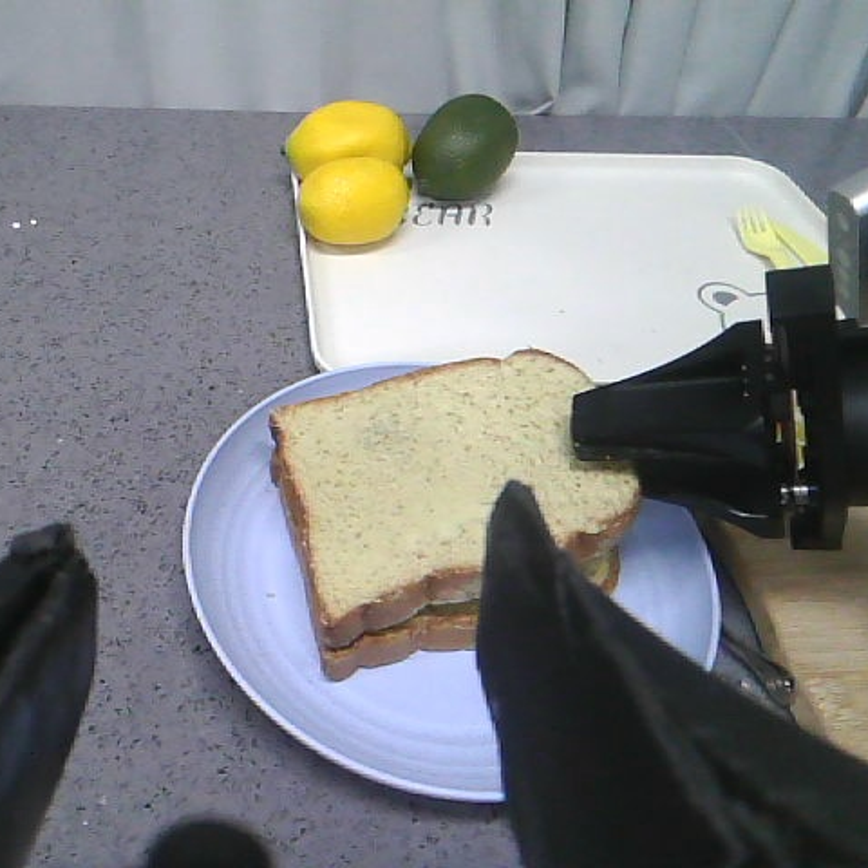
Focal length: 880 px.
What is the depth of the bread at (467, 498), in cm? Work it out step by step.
True size ≈ 12.9 cm
Edges: (295, 544), (596, 464)
Size in pixels = √((596 - 295)² + (544 - 464)²) = 311 px
Depth = focal length · true size / size in pixels = 880 · 12.9 / 311 = 36.5 cm
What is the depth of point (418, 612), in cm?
35.9
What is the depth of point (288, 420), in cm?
38.6
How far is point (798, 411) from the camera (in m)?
0.310
